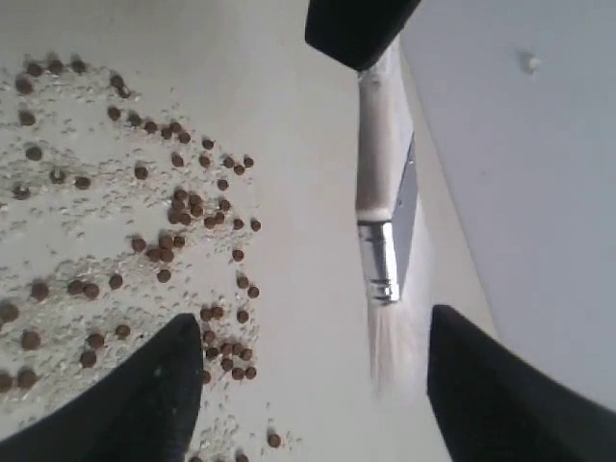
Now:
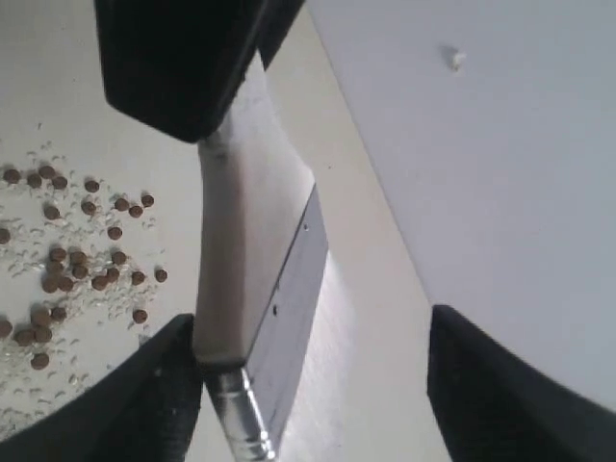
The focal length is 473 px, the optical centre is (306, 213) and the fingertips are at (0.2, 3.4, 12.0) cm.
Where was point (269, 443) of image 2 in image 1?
[394, 287]
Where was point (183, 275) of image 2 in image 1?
[272, 229]
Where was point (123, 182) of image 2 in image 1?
[232, 145]
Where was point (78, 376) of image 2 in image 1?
[190, 294]
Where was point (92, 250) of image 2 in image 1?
[205, 196]
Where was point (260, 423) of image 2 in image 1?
[388, 269]
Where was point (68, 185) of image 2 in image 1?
[190, 140]
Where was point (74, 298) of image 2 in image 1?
[190, 232]
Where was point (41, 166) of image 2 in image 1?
[172, 122]
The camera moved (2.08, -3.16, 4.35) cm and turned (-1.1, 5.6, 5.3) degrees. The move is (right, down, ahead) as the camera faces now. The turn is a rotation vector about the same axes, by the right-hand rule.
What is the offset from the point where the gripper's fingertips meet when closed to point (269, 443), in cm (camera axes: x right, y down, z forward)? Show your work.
Same point in image 1: (394, 287)
Lens distortion: small
Without the rotation = (394, 287) rotated by (1.1, -5.6, -5.3) degrees = (353, 271)
Disparity in y = 271 - 443 = -172 px
Pixels from centre = 271 - 213 = 58 px
Depth = (focal length * move down - pixels from centre * move ahead) / disparity = (473 * (-3.16) - 58 * 4.35) / (-172) = (-1494.68 - 252.3) / (-172) = -1746.98 / (-172) = 10.2 cm
Right of the camera = (x - centre x) * depth / focal length = (269 - 306) * 10.2 / 473 = -0.8 cm
Down from the camera = (y - centre y) * depth / focal length = (443 - 213) * 10.2 / 473 = 5.0 cm
From the fingertips = (right, down, depth) - fingertips = (-0.8, 5.0, 10.2) - (0.2, 3.4, 12.0) = (-1.0, 1.6, -1.8) cm
Would the fingertips close on that exact spot? yes
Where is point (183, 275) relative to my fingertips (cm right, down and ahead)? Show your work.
Same point in image 1: (272, 229)
Lens distortion: small
Without the rotation = (272, 229) rotated by (1.1, -5.6, -5.3) degrees = (226, 225)
Disparity in y = 225 - 275 = -50 px
Pixels from centre = 225 - 213 = 12 px
Depth = (focal length * move down - pixels from centre * move ahead) / disparity = (473 * (-3.16) - 12 * 4.35) / (-50) = (-1494.68 - 52.2) / (-50) = -1546.88 / (-50) = 30.9 cm
Right of the camera = (x - centre x) * depth / focal length = (183 - 306) * 30.9 / 473 = -8.0 cm
Down from the camera = (y - centre y) * depth / focal length = (275 - 213) * 30.9 / 473 = 4.1 cm
From the fingertips = (right, down, depth) - fingertips = (-8.0, 4.1, 30.9) - (0.2, 3.4, 12.0) = (-8.2, 0.7, 18.9) cm
Would the fingertips close on that exact spot? no
